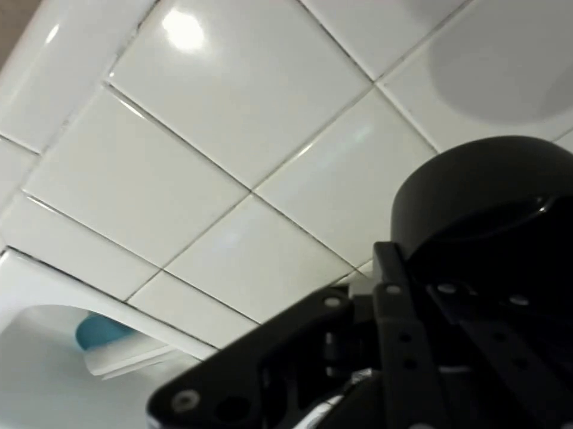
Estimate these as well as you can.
The estimated distance from pixel <105, 243> to the black measuring cup seen at <472, 185> is 0.29 metres.
The Euclidean distance from pixel <312, 314> to pixel <171, 95> measures 0.20 metres.
The depth of the black measuring cup seen at <472, 185> is 0.15 metres.
Between pixel <312, 314> and pixel <105, 243>, the object deeper in the scene is pixel <105, 243>.
Comparing how far pixel <333, 84> and pixel <292, 280> are from the camera, the nearer is pixel <333, 84>.
Of the pair pixel <399, 290> and pixel <89, 80>, the one farther out is pixel <89, 80>.
From the viewpoint of this photo, pixel <171, 95> is 0.27 metres away.
A straight line from pixel <292, 280> to pixel <89, 80> would be 0.21 metres long.
